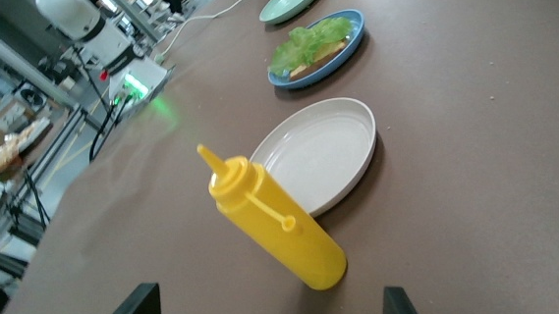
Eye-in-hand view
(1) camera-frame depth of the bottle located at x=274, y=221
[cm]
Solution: 29.0 centimeters
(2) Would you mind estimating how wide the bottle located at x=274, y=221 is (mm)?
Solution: 45 millimeters
